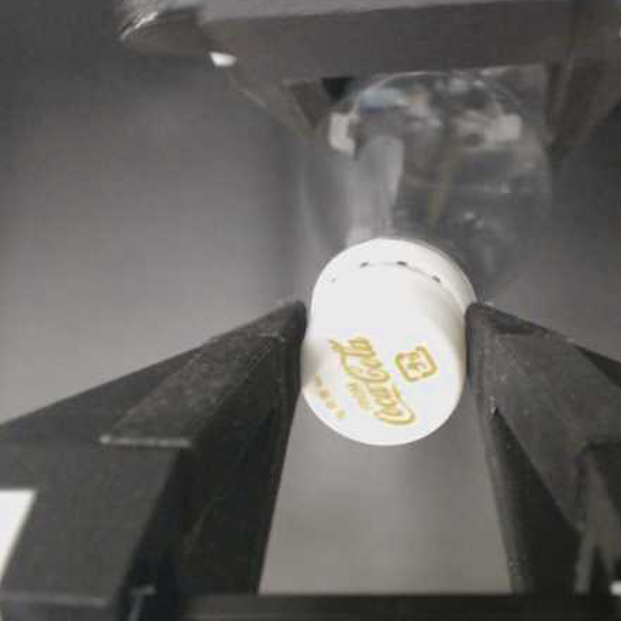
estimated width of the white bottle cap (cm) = 2.7
